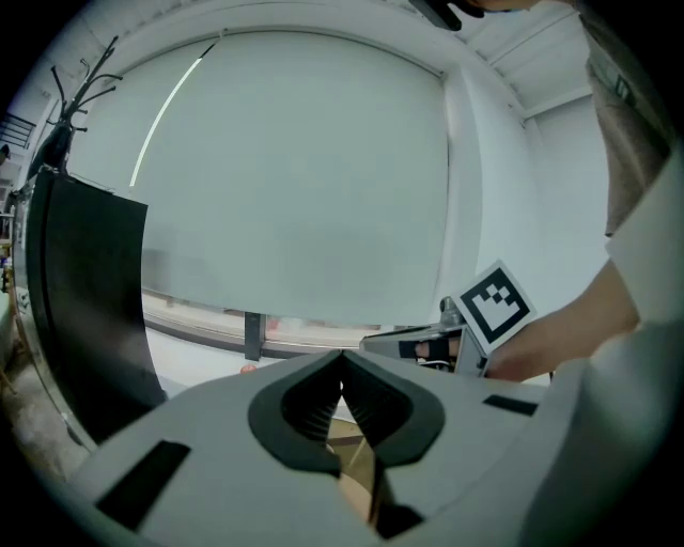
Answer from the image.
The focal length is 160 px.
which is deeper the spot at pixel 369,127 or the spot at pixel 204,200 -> The spot at pixel 369,127
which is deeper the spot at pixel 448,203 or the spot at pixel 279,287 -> The spot at pixel 448,203
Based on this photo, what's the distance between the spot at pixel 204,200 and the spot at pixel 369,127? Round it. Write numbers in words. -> Eighty-four centimetres
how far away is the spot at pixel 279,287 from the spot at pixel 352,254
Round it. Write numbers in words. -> Thirty-four centimetres
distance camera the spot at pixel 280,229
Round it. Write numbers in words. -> Sixty-two centimetres
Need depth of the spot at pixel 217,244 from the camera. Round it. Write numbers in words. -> Fifty-seven centimetres
